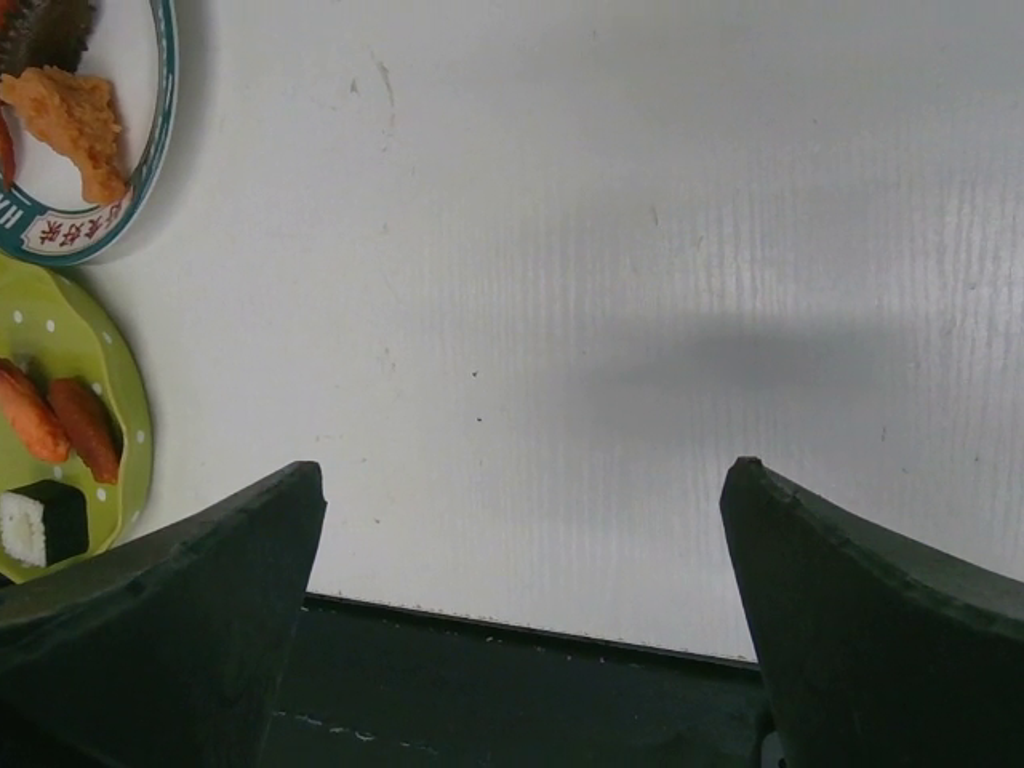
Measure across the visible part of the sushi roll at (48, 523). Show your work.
Real size ≈ 4.8 cm
Opposite edges: (0, 528), (87, 519)
Size in pixels = √((87 − 0)² + (528 − 519)²) = 87 px
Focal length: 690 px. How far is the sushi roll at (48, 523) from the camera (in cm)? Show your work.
Depth = focal length × real size ÷ size in pixels = 690 × 4.8 ÷ 87 = 38.1 cm
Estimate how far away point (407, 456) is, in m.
0.31
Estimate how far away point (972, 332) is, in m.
0.22
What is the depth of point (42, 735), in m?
0.06
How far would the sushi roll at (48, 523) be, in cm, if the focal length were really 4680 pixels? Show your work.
Depth = focal length × real size ÷ size in pixels = 4680 × 4.8 ÷ 87 = 258.2 cm
